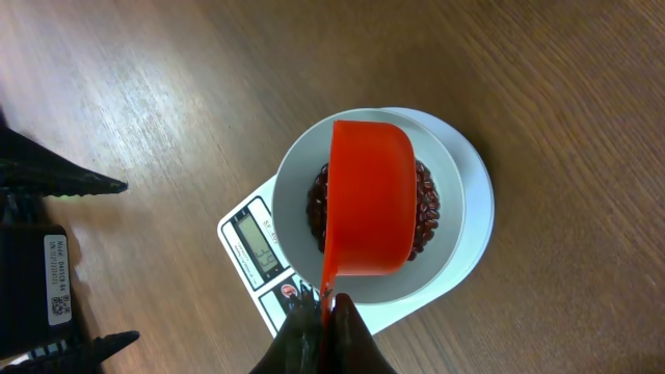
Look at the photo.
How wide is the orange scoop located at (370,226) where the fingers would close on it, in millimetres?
Looks like 27 millimetres.

